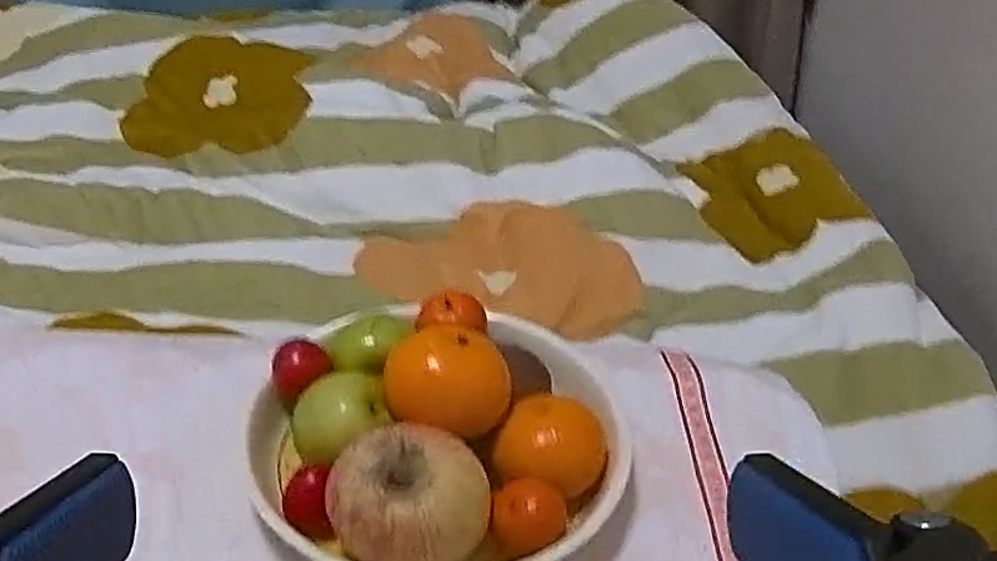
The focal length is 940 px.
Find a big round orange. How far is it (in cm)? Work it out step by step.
Pixel: (447, 379)
Edge pixels: (386, 361), (511, 395)
Size in the image = √((511 - 386)² + (395 - 361)²) = 130 px
Physical size ≈ 6.3 cm
Distance from the camera = focal length · physical size / size in the image = 940 · 6.3 / 130 = 45.6 cm
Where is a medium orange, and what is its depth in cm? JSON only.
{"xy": [531, 514], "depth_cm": 40.8}
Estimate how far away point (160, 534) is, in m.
0.443
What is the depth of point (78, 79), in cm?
122.6
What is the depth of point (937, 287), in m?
1.161
